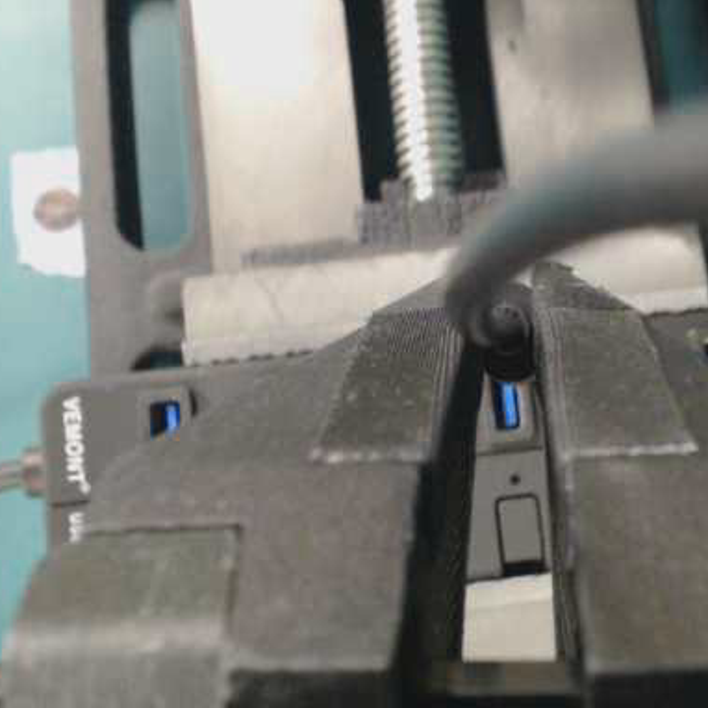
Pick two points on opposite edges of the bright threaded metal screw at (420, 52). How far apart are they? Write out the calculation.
Real span ≈ 1.2 cm
Endpoints: (389, 56), (448, 50)
Span in pixels = √((448 - 389)² + (56 - 50)²) = 59 px
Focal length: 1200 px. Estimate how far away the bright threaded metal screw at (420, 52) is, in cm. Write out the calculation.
Distance = focal length × real span / span in pixels = 1200 × 1.2 / 59 = 24.4 cm
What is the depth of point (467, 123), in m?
0.285
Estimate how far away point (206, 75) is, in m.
0.259
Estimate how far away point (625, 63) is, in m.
0.265
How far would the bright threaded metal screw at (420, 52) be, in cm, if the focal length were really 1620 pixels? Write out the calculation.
Distance = focal length × real span / span in pixels = 1620 × 1.2 / 59 = 32.9 cm
